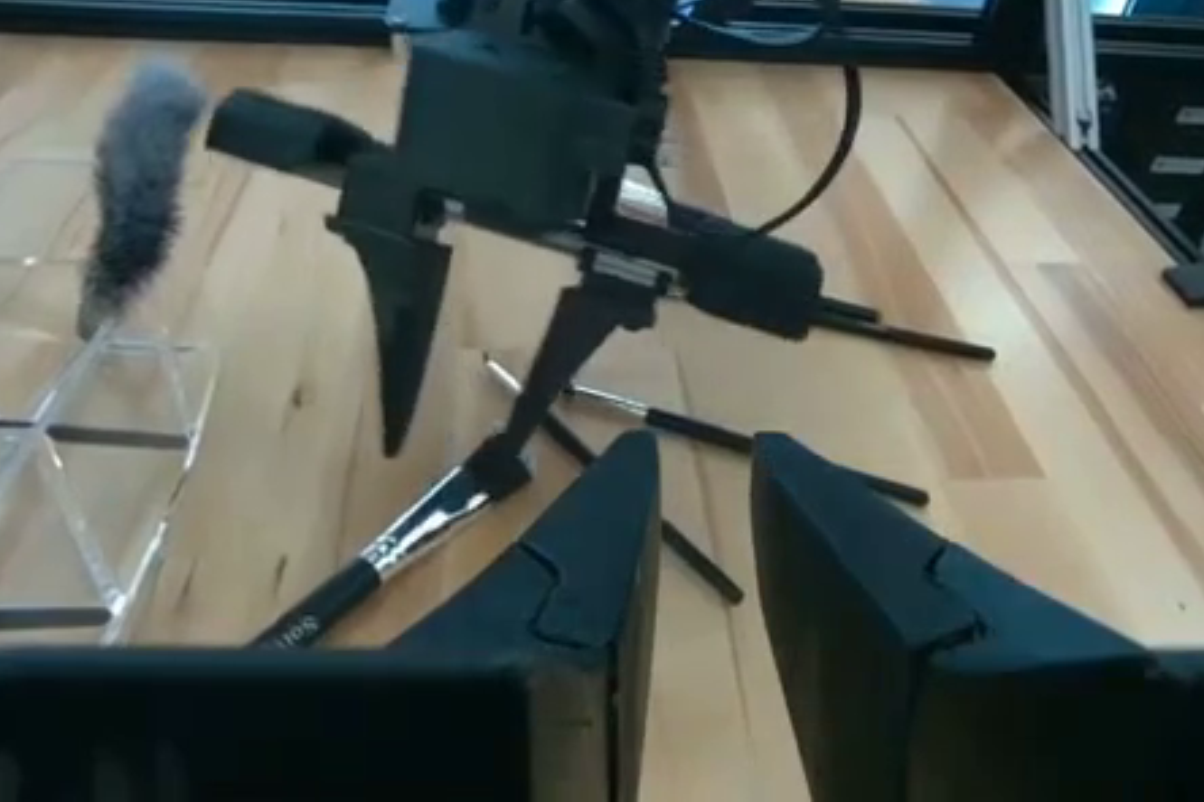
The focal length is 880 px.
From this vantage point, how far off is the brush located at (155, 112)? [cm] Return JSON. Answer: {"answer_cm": 21.7}
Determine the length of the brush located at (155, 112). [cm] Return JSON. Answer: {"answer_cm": 6.8}
